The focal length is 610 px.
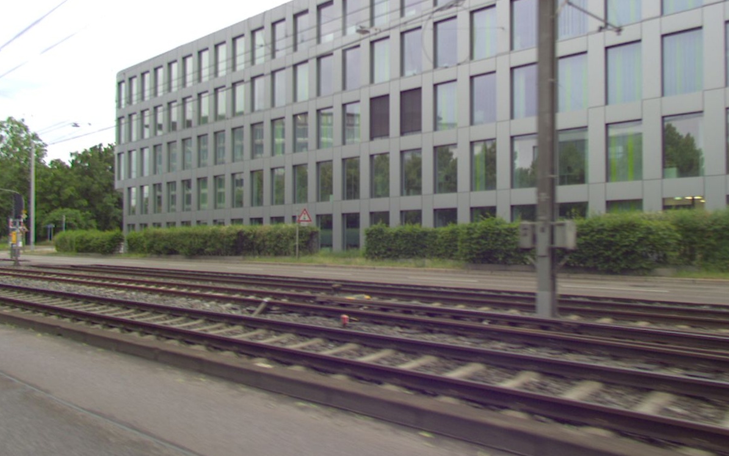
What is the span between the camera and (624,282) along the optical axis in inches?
761

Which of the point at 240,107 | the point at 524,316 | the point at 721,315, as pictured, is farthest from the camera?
the point at 240,107

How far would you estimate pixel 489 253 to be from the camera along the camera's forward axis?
23449 millimetres

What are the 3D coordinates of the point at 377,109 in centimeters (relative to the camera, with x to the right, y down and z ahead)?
(80, -717, 3775)

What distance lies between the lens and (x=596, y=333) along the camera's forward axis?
898 centimetres

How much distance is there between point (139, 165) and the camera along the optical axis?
5883cm

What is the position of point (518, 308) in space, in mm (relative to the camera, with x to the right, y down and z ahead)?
(3146, 1608, 12358)

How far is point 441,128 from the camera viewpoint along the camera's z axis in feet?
115

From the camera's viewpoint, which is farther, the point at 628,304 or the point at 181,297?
the point at 181,297

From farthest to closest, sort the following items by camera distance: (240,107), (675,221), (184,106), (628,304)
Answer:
1. (184,106)
2. (240,107)
3. (675,221)
4. (628,304)

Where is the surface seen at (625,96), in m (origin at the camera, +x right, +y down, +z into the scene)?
(11.95, -5.85, 27.45)

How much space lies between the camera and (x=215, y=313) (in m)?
12.4

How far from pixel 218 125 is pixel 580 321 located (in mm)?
43867

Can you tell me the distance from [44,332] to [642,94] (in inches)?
1000

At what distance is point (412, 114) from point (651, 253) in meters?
18.1

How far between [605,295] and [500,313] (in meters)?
4.54

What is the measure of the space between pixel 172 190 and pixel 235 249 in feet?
74.6

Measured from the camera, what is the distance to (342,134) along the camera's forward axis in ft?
131

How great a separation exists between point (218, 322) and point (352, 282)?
34.4 ft

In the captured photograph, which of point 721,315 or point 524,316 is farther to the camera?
point 721,315

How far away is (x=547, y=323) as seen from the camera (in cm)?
962

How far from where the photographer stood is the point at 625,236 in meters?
19.7

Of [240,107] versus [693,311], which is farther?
[240,107]
